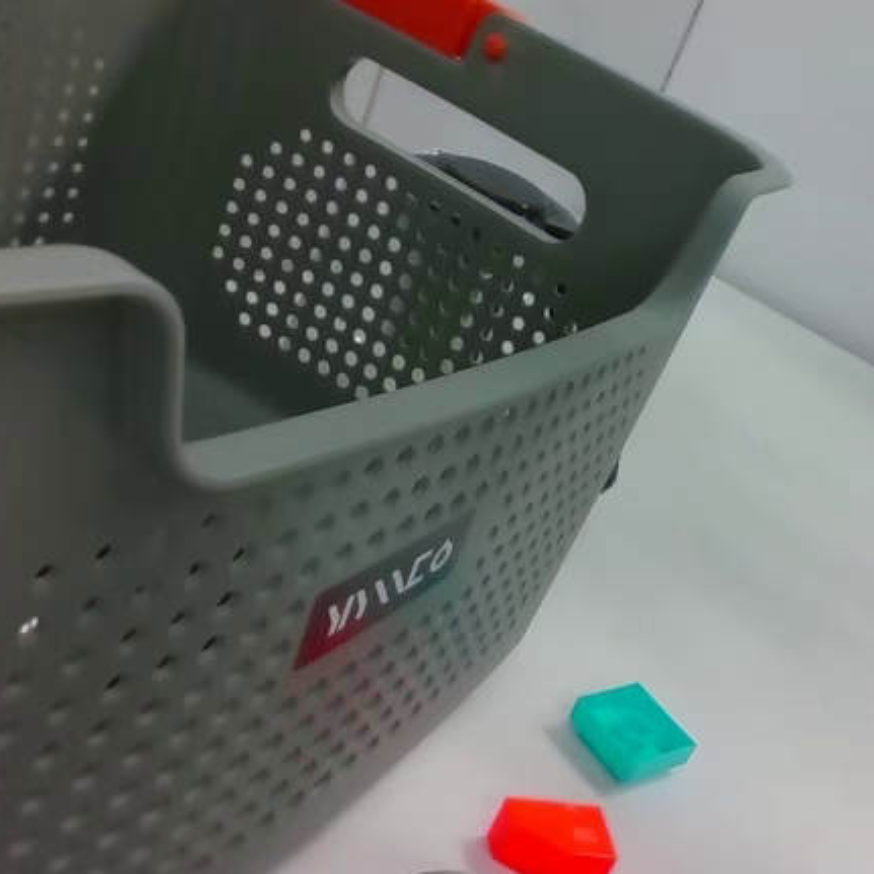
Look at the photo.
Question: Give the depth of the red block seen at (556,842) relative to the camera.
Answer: 353 millimeters

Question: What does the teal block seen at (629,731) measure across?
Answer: 35 millimeters

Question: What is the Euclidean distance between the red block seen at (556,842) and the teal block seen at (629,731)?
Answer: 71 millimeters

